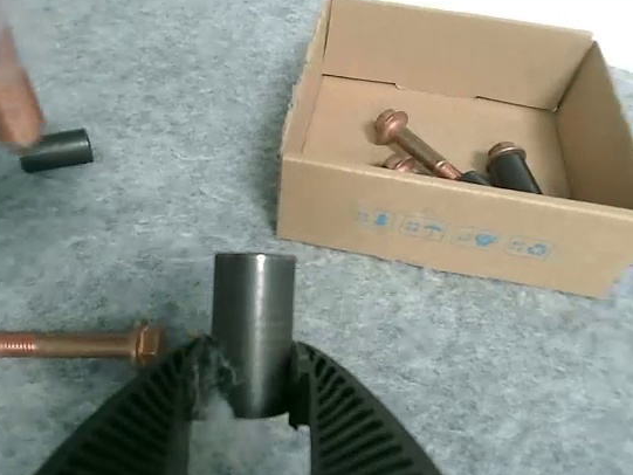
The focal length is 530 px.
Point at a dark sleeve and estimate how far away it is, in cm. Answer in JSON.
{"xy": [255, 330], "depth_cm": 12.3}
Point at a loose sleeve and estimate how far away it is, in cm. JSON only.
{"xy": [57, 151], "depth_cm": 26.5}
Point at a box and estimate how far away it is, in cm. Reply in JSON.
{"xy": [452, 224], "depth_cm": 21.9}
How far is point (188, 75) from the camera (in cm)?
33.4
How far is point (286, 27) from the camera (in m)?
0.383
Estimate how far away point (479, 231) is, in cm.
21.9
